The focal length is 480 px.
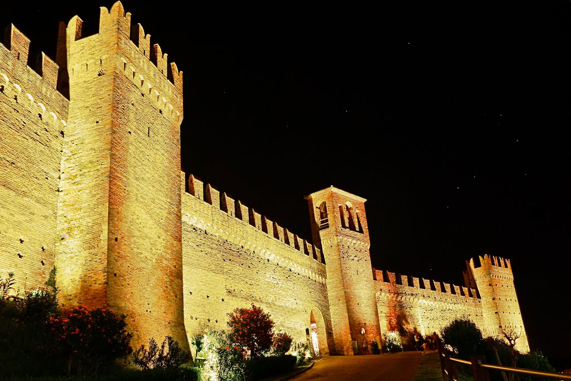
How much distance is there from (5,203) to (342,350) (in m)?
17.3

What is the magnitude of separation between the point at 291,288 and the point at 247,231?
154 inches

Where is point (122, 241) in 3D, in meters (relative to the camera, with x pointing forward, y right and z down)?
(10.62, -3.61, 1.14)

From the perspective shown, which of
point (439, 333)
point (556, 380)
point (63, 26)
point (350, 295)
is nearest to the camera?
point (556, 380)

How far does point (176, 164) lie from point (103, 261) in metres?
4.63

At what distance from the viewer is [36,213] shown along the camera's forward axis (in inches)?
396

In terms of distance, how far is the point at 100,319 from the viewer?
895cm

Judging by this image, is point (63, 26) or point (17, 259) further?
point (63, 26)

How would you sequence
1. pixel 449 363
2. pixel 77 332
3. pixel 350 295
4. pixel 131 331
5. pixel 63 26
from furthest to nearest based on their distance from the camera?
pixel 350 295, pixel 63 26, pixel 131 331, pixel 77 332, pixel 449 363

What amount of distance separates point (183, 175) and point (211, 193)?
1.62m

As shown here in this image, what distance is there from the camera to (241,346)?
13.9 metres

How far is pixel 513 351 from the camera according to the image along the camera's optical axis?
57.2 feet

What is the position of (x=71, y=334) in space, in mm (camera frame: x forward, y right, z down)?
(8430, -3754, 2525)

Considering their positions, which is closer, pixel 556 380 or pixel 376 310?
pixel 556 380

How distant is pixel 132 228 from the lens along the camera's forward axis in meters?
11.1

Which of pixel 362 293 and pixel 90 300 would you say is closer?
pixel 90 300

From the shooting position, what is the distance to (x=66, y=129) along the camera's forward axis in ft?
38.2

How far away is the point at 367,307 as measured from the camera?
80.0 ft

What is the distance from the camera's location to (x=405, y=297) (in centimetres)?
2891

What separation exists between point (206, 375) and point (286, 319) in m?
8.75

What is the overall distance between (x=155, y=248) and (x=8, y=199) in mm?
3571

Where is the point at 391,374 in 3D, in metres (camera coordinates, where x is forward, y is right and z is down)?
(11.70, 2.59, 4.48)

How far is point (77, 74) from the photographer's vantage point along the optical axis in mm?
12328
